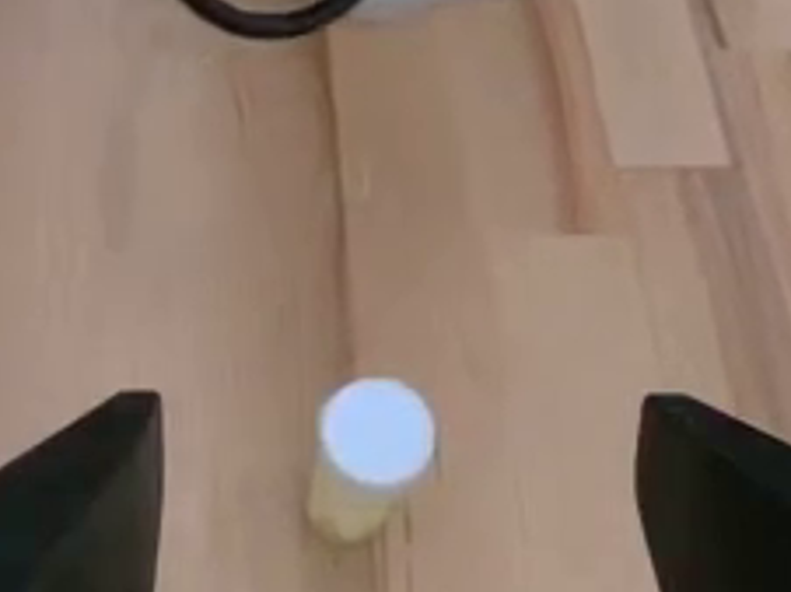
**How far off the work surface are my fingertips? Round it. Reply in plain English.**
The fingertips are 20 cm off the work surface.

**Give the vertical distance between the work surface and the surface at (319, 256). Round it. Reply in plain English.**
The surface at (319, 256) is 0 cm above the work surface.

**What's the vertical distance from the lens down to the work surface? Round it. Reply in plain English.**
The camera is 31 cm above the work surface.

